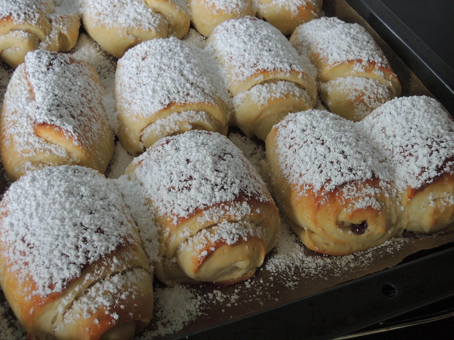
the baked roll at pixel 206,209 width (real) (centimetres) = 8.5
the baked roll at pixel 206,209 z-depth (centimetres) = 27.3
